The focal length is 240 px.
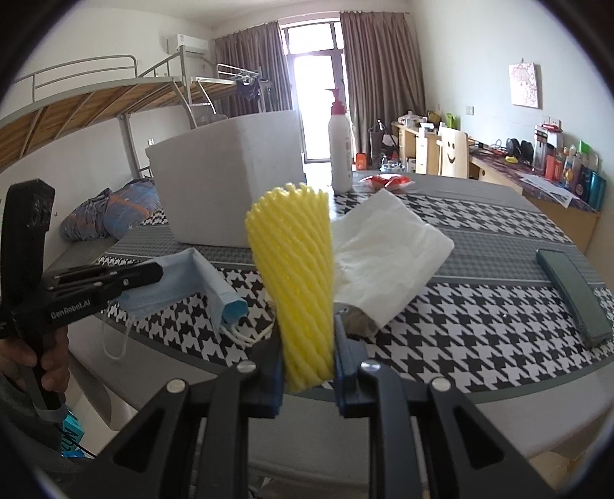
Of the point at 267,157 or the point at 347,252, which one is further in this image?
the point at 267,157

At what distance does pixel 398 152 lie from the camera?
2.701 metres

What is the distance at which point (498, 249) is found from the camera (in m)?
0.234

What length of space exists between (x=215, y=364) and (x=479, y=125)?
2.304 metres

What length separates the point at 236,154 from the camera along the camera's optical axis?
0.716 ft

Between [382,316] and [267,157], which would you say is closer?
[382,316]

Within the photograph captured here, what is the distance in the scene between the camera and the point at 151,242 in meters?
0.356

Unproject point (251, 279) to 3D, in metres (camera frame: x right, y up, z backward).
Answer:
(-0.059, -0.019, -0.242)

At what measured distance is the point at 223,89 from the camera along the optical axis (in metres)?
2.250

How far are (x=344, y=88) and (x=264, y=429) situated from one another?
4.102 meters

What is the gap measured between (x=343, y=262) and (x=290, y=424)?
0.404 ft

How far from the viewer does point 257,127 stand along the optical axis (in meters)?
0.225

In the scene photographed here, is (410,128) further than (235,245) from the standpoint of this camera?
Yes

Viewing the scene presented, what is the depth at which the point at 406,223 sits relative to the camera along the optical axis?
204 millimetres

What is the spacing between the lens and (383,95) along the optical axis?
279.2 centimetres

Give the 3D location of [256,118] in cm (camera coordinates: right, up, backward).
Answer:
(-5.6, 15.7, -22.0)

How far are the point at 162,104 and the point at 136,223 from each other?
2.116m

